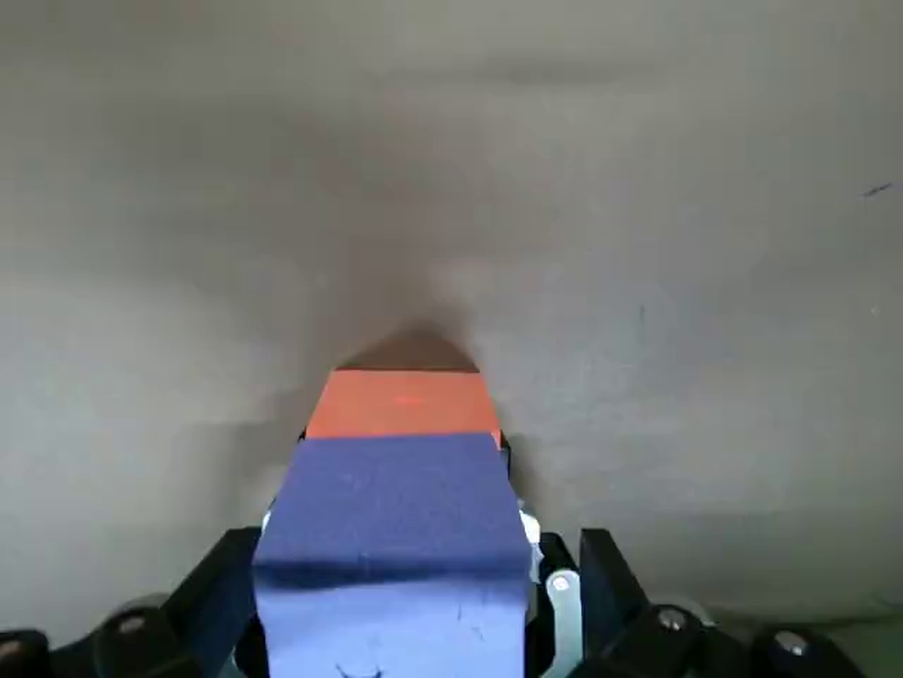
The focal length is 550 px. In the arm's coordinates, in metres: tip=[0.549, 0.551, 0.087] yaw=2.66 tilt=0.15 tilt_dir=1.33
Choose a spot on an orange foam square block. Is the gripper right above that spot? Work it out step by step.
Orange foam square block: at (401, 401)
Going straight down, the gripper lands at: (423, 533)
Error right in the picture ~ -0.008 m
Error up in the picture ~ 0.023 m
Picture right, in the arm's axes = (cos(yaw), sin(yaw)) = (cos(2.66), sin(2.66)) = (-0.886, 0.463)
Picture up, in the arm's axes = (-sin(yaw), cos(yaw)) = (-0.463, -0.886)
Move = error right * picture right + error up * picture up = -0.008 * (-0.886, 0.463) + 0.023 * (-0.463, -0.886) = (-0.004, -0.024) m
New position = tip + move = (0.549, 0.551) + (-0.004, -0.024) = (0.545, 0.527) m
Length of the move = sqrt((-0.004)**2 + (-0.024)**2) = 0.024 m
Lined up (within 0.02 m)? 0.024 >= 0.02, so no
